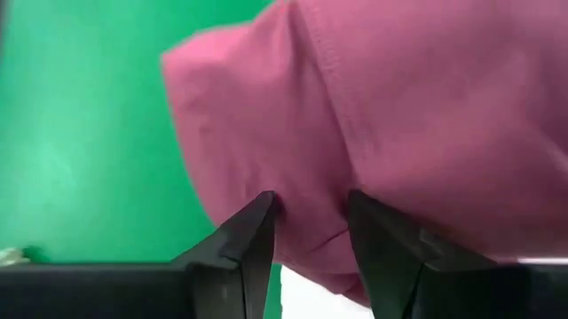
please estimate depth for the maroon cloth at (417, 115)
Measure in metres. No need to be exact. 0.10 metres
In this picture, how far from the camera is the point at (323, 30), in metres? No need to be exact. 0.10 metres
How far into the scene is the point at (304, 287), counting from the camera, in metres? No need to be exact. 0.15 metres
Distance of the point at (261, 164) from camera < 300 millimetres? yes
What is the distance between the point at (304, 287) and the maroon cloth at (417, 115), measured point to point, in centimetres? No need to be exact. 10 centimetres
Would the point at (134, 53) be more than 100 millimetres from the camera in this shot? yes
